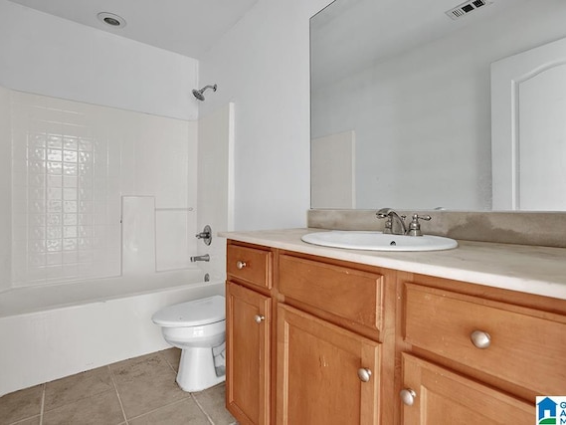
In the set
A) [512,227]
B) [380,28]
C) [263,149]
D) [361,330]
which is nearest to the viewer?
[361,330]

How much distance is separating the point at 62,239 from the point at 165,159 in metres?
1.03

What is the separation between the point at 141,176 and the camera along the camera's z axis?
8.87 ft

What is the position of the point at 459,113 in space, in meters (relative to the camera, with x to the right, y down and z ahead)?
(0.65, -0.36, 1.09)

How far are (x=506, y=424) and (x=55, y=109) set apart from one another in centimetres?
302

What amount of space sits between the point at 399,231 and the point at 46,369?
209 centimetres

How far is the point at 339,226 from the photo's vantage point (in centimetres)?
148

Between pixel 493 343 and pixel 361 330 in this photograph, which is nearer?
pixel 493 343

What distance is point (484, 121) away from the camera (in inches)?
40.1

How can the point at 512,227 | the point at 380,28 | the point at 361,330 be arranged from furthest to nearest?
the point at 380,28 → the point at 512,227 → the point at 361,330

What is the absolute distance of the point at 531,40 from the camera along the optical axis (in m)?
0.92

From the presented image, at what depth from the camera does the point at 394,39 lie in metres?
1.32

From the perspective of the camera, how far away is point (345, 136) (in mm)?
1507

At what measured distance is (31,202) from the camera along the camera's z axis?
2252 mm

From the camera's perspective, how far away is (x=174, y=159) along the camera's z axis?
2877 mm

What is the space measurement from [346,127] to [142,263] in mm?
2132

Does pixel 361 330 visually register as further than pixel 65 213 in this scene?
No

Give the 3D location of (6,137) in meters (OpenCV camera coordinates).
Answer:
(-1.94, -0.52, 2.18)

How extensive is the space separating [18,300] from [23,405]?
33.7 inches

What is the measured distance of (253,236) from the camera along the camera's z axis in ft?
3.94

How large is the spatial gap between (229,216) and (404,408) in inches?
72.0

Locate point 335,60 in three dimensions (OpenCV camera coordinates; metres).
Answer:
(0.27, -0.78, 1.55)

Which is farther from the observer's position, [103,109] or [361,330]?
[103,109]
